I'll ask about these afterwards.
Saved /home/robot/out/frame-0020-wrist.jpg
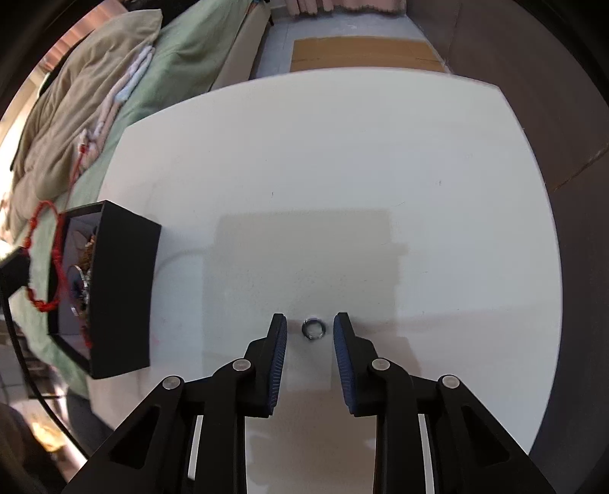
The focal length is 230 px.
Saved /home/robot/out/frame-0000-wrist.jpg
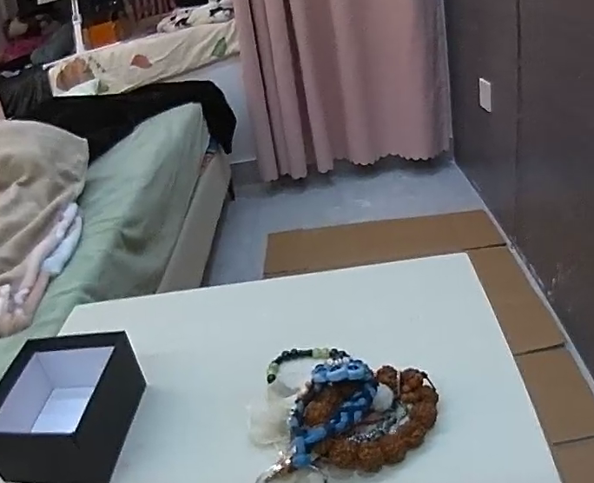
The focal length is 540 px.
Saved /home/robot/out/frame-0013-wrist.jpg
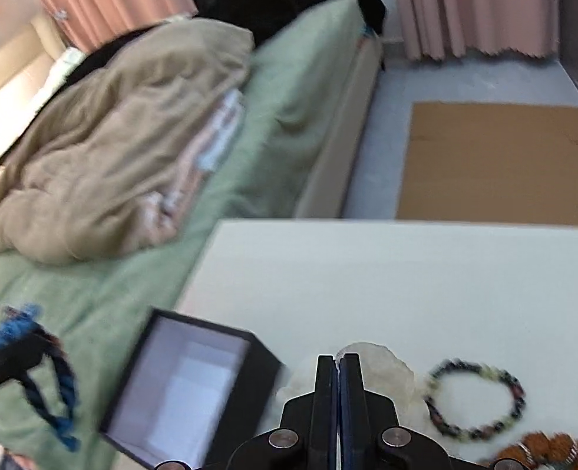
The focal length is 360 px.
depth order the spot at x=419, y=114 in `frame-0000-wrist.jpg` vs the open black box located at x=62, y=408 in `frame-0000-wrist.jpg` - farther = spot at x=419, y=114 in `frame-0000-wrist.jpg`
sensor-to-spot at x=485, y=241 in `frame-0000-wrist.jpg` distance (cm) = 144.3
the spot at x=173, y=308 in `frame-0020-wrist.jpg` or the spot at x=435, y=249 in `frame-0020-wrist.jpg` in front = spot at x=435, y=249 in `frame-0020-wrist.jpg`
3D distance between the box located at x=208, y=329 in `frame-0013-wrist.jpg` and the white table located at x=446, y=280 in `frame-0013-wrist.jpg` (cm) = 18.9
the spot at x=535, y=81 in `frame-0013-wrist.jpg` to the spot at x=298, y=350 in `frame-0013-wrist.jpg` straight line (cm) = 149.8
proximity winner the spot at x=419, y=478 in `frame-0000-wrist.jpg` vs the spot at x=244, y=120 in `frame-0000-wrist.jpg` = spot at x=419, y=478 in `frame-0000-wrist.jpg`
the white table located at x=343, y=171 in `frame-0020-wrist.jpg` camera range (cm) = 13.7
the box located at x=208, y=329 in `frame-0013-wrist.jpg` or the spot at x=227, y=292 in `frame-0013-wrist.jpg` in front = box located at x=208, y=329 in `frame-0013-wrist.jpg`
